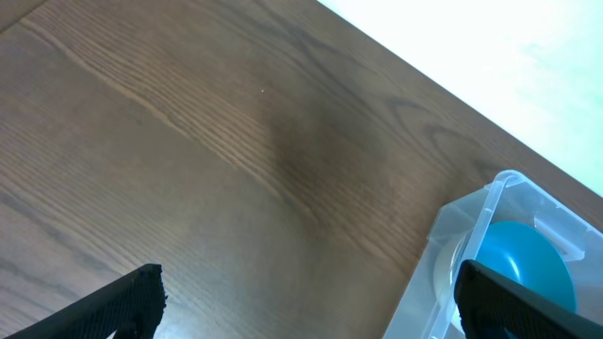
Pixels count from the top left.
how far in front of the tool tip is the container seen at (512, 201), along the approach
I need it in m. Roughly is fine. Tell me briefly.
Answer: About 0.28 m, forward only.
Where does the container seen at (512, 201) sit laterally compared with the fingertips in m? Roughly is fine. Tell me briefly.
Answer: Maybe 0.28 m to the right.
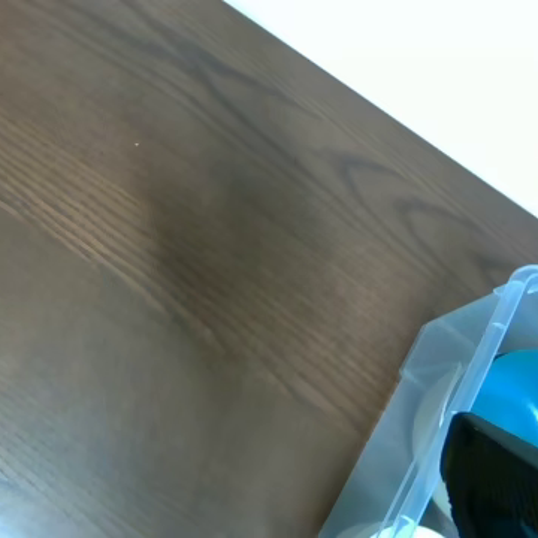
how far in front of the tool tip is the container seen at (535, 314), along the approach
I need it in m. Roughly is fine. Tell me briefly.
Answer: About 0.28 m, forward only.
Where does the container seen at (535, 314) sit laterally compared with the fingertips in m? Roughly is fine. Tell me briefly.
Answer: Maybe 0.28 m to the right.
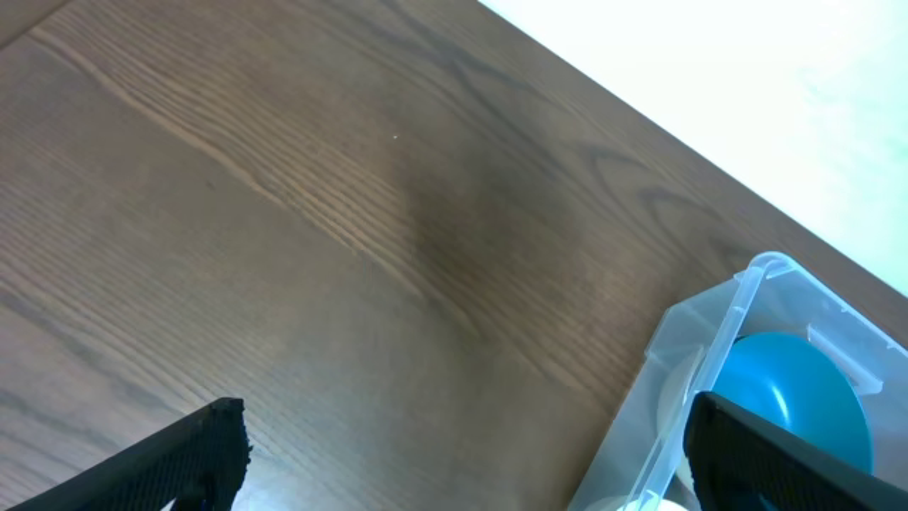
how far in front of the tool tip is the container seen at (773, 298), along the approach
I need it in m. Roughly is fine. Tell me briefly.
Answer: About 0.28 m, forward only.
Where does the container seen at (773, 298) sit laterally compared with the fingertips in m? Roughly is fine. Tell me briefly.
Answer: Maybe 0.28 m to the right.
